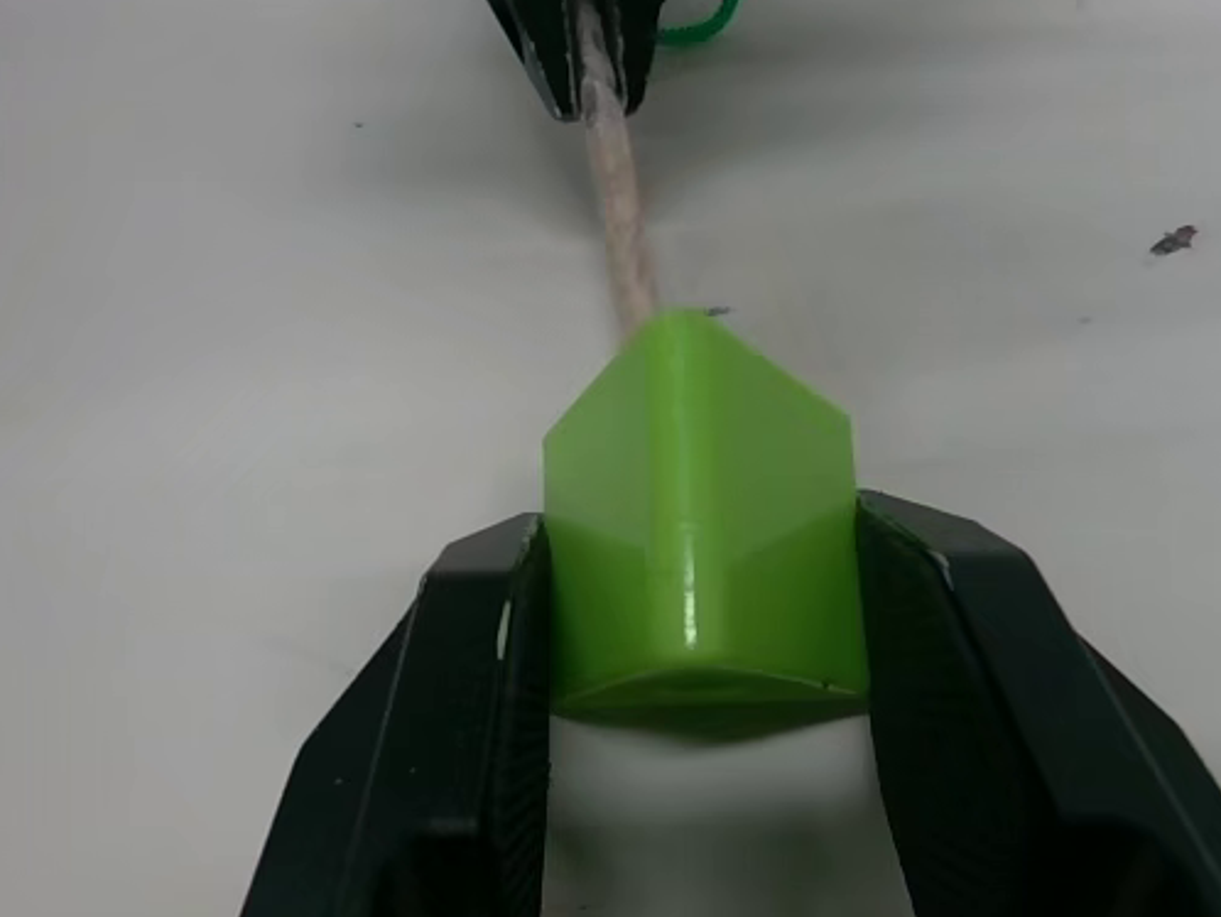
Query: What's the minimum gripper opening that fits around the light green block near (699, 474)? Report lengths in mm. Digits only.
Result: 29
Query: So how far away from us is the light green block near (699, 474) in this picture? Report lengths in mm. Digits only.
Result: 77
